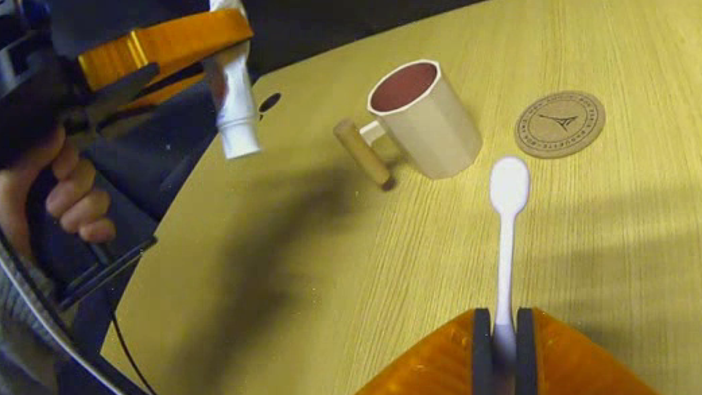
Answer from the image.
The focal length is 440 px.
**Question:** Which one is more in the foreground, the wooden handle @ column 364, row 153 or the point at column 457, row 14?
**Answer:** wooden handle @ column 364, row 153

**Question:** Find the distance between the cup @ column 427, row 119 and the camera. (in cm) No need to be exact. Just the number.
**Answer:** 37

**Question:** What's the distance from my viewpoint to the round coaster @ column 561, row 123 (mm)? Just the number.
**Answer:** 367

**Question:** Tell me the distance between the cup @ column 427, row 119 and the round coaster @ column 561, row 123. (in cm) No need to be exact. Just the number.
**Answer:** 13

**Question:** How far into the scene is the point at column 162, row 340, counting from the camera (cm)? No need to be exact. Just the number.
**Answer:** 57

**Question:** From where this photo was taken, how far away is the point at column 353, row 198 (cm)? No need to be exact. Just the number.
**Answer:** 49

